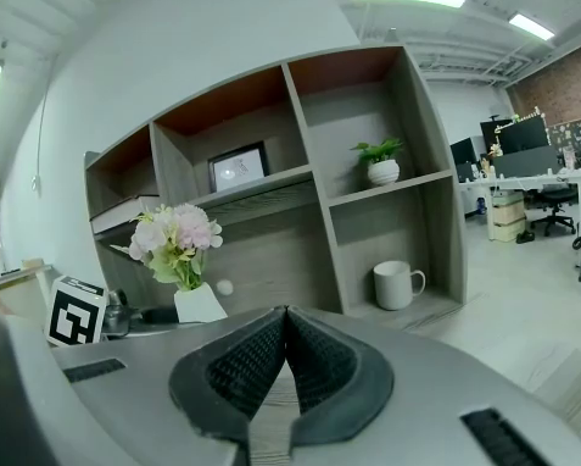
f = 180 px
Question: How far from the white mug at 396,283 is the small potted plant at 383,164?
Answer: About 250 millimetres.

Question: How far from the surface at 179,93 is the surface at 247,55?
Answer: About 229 millimetres.

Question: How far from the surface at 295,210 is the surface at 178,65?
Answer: About 603 millimetres.

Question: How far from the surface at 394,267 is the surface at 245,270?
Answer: About 376 millimetres.

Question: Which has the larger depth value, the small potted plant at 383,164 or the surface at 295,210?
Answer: The surface at 295,210.

